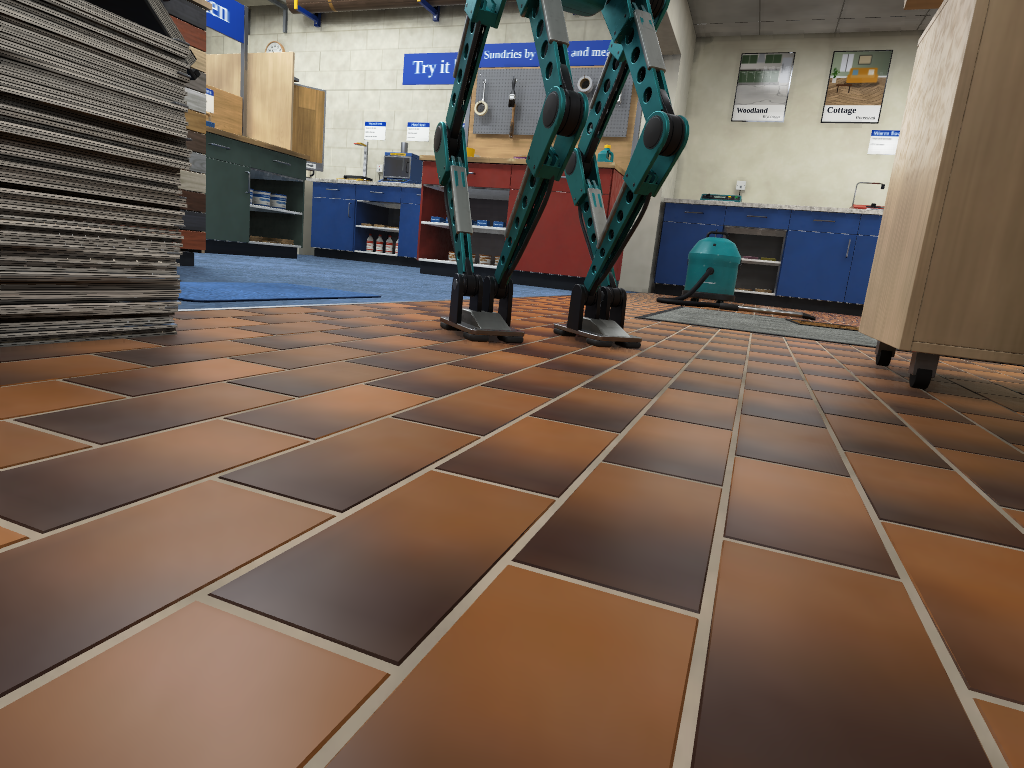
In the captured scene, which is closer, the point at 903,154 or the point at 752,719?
the point at 752,719

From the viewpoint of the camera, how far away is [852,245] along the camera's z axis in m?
5.204

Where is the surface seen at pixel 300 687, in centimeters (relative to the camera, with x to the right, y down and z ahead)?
(-7.4, 10.6, 21.5)

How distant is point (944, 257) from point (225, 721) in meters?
1.225

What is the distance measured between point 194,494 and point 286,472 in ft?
0.201

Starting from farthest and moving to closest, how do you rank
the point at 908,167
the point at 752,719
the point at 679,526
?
the point at 908,167
the point at 679,526
the point at 752,719

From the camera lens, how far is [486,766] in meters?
0.190

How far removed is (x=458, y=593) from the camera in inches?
11.25

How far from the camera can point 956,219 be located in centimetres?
102.9

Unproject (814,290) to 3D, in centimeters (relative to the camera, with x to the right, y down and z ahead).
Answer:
(263.5, -81.5, 535.8)

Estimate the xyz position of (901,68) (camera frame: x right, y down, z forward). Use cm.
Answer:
(346.7, -280.9, 547.6)

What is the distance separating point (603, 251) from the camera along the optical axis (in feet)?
4.260

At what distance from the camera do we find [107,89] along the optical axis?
73.0cm

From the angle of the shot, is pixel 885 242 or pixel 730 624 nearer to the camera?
pixel 730 624

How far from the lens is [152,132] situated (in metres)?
0.799

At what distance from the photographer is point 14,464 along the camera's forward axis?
0.382 metres

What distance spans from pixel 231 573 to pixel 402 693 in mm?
116

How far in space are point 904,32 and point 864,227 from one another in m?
1.884

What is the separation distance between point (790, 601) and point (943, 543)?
17.3 centimetres

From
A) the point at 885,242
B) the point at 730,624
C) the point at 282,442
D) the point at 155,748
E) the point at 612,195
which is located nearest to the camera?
the point at 155,748

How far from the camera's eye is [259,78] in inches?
211.79

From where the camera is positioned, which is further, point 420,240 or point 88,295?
point 420,240
